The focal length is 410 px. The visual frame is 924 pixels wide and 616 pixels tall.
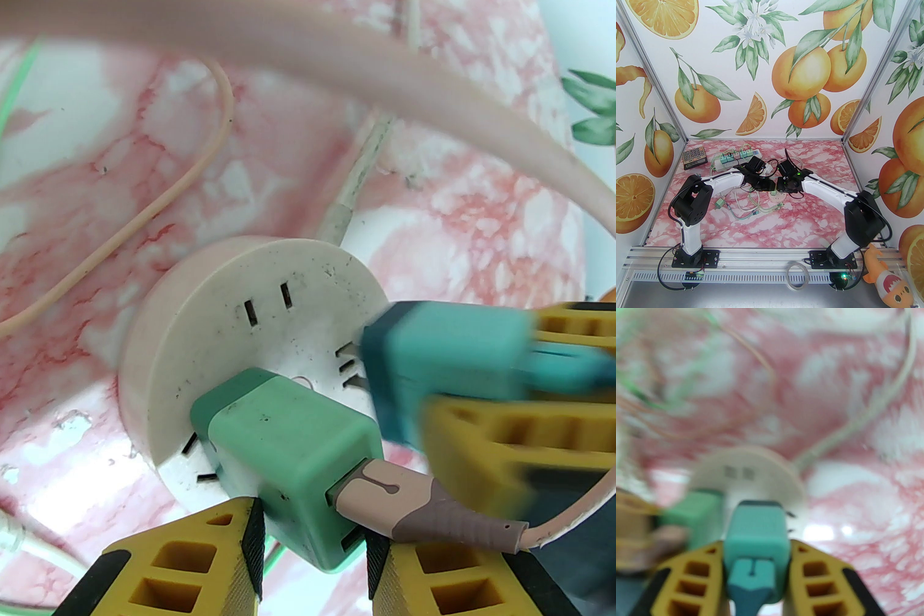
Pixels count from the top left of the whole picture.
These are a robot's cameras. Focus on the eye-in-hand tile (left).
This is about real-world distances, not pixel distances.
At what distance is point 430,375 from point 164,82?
0.119 meters

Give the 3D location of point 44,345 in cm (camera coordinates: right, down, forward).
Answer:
(-7.8, 1.1, 10.3)

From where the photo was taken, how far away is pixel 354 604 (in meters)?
0.229

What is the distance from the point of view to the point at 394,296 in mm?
199

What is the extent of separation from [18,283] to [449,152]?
0.713 ft

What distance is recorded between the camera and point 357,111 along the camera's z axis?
0.166 meters

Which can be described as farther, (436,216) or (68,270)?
(436,216)

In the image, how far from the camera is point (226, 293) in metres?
0.106

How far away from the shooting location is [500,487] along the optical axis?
0.219 ft

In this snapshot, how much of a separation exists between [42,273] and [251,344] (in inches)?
2.57

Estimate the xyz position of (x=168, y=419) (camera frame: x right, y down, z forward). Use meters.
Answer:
(-0.036, 0.029, 0.101)

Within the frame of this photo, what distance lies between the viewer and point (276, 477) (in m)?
0.076

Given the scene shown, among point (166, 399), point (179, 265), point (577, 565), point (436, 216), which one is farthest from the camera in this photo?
point (436, 216)

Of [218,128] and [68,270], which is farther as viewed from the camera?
[218,128]

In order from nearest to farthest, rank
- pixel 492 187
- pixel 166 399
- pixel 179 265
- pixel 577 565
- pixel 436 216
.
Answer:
pixel 577 565
pixel 166 399
pixel 179 265
pixel 436 216
pixel 492 187

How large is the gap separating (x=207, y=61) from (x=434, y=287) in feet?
0.527

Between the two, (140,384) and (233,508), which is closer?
(233,508)

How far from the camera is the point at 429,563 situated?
70 mm

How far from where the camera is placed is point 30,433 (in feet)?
0.332

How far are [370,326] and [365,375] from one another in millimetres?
14

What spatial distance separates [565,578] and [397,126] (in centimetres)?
19.1

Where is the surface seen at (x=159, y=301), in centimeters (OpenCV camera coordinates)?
(-4.2, -0.2, 11.3)

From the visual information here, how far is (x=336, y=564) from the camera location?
0.084 m
